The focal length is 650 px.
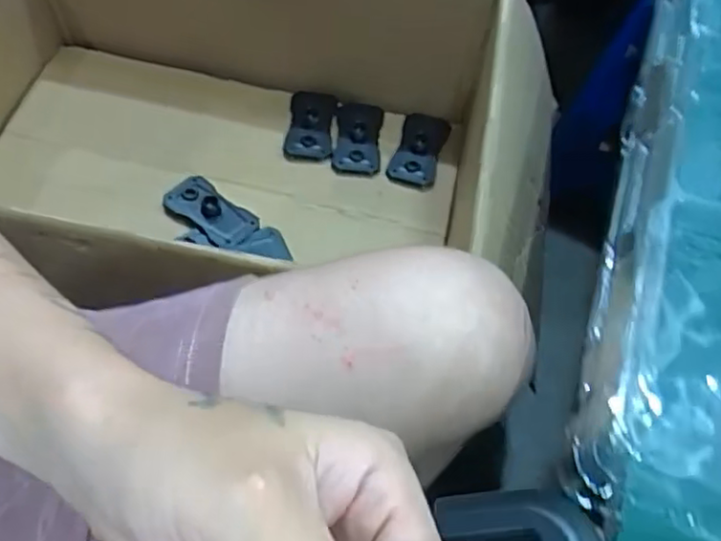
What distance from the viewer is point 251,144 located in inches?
32.11

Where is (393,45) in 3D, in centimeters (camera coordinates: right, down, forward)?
(4.1, -27.8, 80.8)

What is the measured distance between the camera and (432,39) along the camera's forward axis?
2.579 ft

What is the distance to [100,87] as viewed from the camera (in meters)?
0.853

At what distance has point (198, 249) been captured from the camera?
47.9 centimetres

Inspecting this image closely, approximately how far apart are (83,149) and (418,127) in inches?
16.36

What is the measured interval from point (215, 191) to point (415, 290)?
1.712 ft

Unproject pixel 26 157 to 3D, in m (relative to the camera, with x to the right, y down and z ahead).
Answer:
(-0.413, -0.140, 0.808)

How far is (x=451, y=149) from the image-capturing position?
34.74 inches

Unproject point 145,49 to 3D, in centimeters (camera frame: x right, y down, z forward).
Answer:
(-29.7, -30.6, 90.6)

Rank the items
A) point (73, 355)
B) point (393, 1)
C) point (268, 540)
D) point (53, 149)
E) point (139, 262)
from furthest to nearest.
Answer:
1. point (53, 149)
2. point (393, 1)
3. point (139, 262)
4. point (73, 355)
5. point (268, 540)

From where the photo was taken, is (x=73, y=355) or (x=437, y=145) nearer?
(x=73, y=355)

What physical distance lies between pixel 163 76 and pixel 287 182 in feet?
0.764

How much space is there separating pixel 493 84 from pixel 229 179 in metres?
0.358

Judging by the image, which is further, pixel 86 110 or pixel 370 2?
pixel 86 110

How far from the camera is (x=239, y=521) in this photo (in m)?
0.145

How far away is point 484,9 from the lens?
2.373 feet

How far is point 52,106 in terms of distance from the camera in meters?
0.834

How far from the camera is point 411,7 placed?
0.744 metres

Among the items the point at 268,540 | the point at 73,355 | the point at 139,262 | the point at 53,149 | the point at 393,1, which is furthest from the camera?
the point at 53,149

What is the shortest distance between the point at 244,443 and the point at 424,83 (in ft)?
2.498

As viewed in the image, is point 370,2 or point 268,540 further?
point 370,2

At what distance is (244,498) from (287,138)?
0.710 meters
